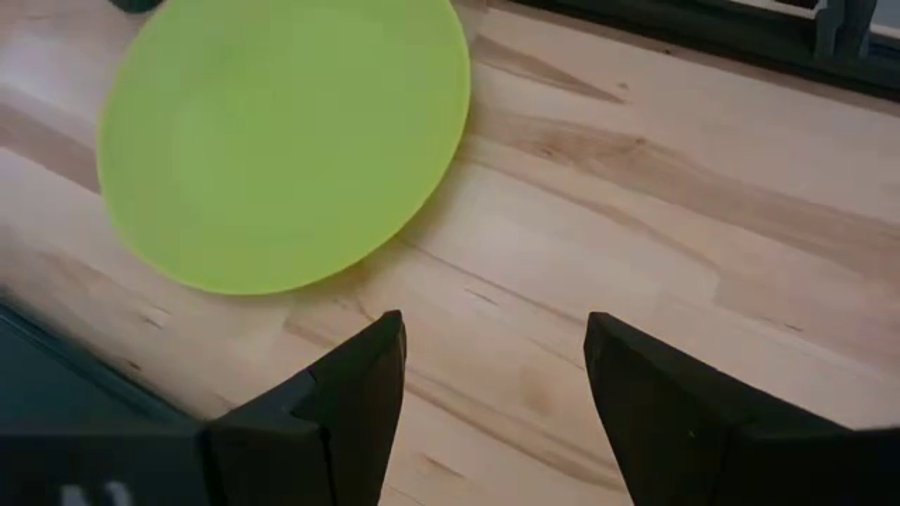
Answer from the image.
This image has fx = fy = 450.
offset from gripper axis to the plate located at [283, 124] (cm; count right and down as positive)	(-12.8, -3.1)
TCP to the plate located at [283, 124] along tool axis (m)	0.227
